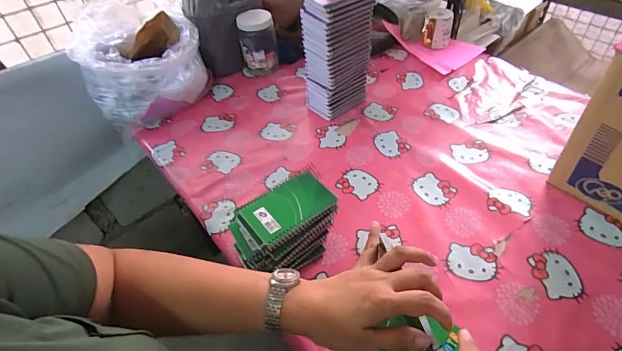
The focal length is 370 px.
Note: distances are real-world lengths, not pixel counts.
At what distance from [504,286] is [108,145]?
1009 mm

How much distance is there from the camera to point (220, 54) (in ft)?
3.352

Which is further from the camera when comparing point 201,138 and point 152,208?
point 152,208

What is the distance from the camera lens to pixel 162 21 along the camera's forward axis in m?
0.950

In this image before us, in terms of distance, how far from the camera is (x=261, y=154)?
0.841 meters

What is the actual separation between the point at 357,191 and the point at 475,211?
22.8 cm

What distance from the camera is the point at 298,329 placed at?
1.118ft

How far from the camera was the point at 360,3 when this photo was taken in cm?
73.7

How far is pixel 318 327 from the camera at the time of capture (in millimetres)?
333

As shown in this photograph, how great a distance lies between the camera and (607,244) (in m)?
0.608

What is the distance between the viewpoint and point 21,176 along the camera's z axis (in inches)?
34.82

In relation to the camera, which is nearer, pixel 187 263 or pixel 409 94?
pixel 187 263

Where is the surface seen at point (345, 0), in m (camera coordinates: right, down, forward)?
(0.068, -0.343, 0.712)

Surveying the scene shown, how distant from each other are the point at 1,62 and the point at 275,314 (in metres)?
0.943

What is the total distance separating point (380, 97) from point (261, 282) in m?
0.711

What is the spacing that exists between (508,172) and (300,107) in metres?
0.508

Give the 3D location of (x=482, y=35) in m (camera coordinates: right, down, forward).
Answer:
(0.594, -0.482, 1.231)

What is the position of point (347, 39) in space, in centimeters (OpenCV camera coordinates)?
(8.1, -29.5, 78.6)

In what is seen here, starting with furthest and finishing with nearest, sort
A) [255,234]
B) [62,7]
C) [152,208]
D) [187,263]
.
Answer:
[152,208], [62,7], [255,234], [187,263]

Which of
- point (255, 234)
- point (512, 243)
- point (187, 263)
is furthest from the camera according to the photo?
point (512, 243)

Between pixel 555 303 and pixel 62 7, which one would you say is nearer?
pixel 555 303

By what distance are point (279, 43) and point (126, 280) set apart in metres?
0.893

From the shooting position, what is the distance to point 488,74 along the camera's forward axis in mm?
983
